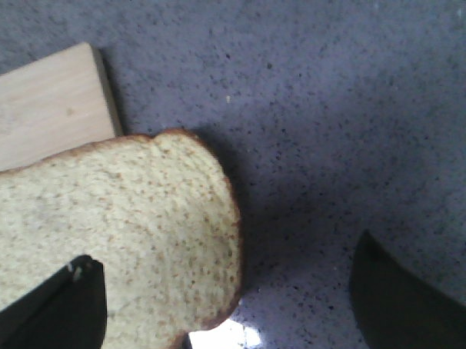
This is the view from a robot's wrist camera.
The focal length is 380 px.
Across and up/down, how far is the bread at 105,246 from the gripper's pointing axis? Left 6.1 cm; down 3.2 cm.
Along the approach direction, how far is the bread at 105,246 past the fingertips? ~7.2 cm.
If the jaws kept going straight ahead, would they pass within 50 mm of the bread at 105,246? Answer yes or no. No.
